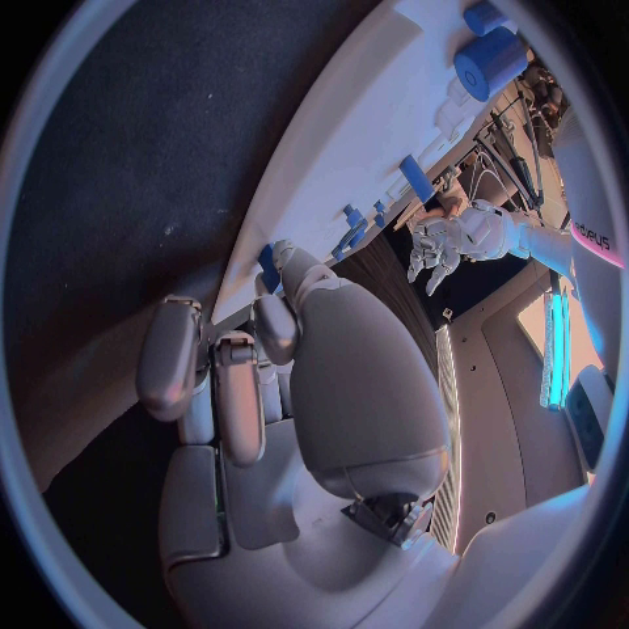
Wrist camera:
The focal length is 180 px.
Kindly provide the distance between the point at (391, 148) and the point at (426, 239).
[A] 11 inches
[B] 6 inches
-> A
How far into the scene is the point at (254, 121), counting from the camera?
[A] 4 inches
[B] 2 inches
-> B
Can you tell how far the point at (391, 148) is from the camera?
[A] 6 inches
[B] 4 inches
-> B
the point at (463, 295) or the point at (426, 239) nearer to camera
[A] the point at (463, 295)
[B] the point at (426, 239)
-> B
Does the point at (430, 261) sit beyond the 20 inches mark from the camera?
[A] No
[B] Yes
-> A
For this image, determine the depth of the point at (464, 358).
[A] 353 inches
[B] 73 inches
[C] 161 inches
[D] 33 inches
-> B
